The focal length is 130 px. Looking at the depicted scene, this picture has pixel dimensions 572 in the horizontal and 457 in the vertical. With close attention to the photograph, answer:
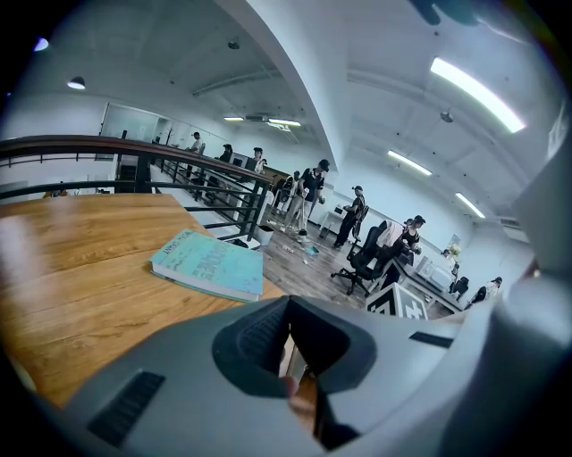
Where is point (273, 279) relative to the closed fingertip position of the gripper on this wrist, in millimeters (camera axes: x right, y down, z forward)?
(-162, 524, 1349)

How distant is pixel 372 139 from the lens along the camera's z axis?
300.7 centimetres

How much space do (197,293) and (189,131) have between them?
6539 mm

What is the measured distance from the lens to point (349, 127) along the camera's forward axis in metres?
2.864

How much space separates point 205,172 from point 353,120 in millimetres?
3704

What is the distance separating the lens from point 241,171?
45.77 inches

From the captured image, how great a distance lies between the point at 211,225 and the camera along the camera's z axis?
115.7 cm

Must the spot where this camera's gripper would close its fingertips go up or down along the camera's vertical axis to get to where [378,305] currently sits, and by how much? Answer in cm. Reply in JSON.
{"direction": "down", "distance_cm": 4.9}

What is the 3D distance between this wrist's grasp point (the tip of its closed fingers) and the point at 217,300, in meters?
0.218

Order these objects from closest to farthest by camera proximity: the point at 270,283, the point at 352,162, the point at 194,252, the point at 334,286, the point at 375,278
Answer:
the point at 194,252 < the point at 270,283 < the point at 375,278 < the point at 334,286 < the point at 352,162

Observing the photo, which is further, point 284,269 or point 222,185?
point 222,185

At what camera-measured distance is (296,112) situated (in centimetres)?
330.1

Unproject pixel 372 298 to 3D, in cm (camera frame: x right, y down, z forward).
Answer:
(12.7, 10.4, 16.7)

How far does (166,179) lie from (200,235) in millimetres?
3881

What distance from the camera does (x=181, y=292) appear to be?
8.38 inches

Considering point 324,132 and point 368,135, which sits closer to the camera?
point 324,132

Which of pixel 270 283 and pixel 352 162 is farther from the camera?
pixel 352 162

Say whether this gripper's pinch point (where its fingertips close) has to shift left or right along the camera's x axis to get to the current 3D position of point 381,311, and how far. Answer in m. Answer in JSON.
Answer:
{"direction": "right", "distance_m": 0.110}

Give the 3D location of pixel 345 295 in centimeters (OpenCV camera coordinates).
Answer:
(79.2, 91.0, 162.9)

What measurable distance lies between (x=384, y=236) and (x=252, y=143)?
5.502m

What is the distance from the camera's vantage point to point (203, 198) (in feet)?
7.732

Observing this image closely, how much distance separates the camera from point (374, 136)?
2.834 meters

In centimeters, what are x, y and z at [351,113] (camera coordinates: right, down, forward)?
(156.2, -277.7, 247.6)

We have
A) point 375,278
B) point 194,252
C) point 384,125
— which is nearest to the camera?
point 194,252

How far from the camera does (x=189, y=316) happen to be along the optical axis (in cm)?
18.1

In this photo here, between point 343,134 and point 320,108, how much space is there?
1.682 m

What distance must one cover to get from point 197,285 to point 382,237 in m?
1.720
